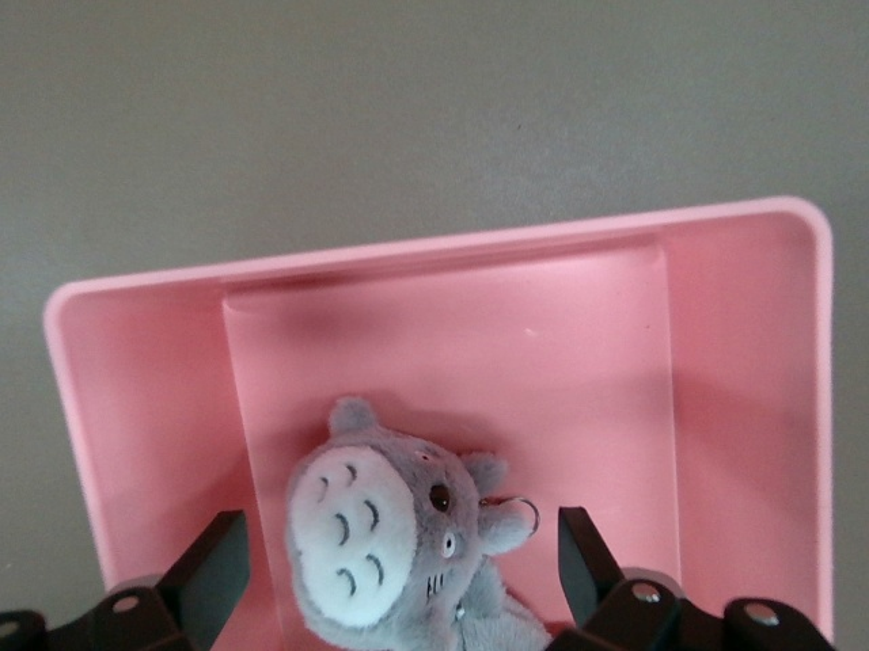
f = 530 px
<question>how far sideways is the grey plush toy at (387,549) from the tool tip
(Unit: millimeters) Format: JSON Use signs: + is left.</question>
<answer>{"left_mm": 8}</answer>
<question>Camera frame question: should the TCP go up or down to point at the grey plush toy at (387,549)? Format: JSON</question>
<answer>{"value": "down"}</answer>
<question>How far does the TCP still need to travel forward to reach the level of the grey plush toy at (387,549), in millimeters? Format: JSON</question>
<answer>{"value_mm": 33}</answer>
